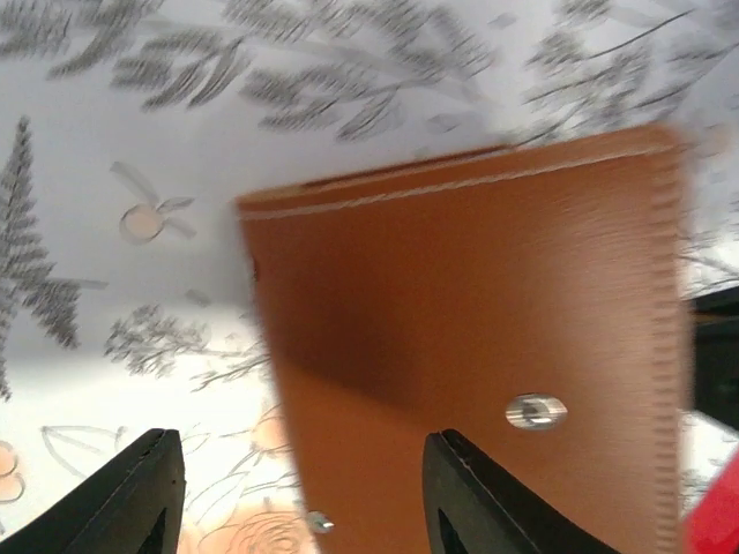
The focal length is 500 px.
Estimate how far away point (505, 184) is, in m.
0.087
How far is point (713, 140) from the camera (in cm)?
14.2
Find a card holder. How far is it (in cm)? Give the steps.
Location: (465, 285)
Opposite edges: (272, 354), (688, 338)
Size in the image = sqrt((688 - 272)^2 + (354 - 338)^2) = 416 px
Real size ≈ 8.3 cm
Depth = focal length * real size / size in the image = 500 * 8.3 / 416 = 10.0 cm
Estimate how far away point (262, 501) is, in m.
0.139
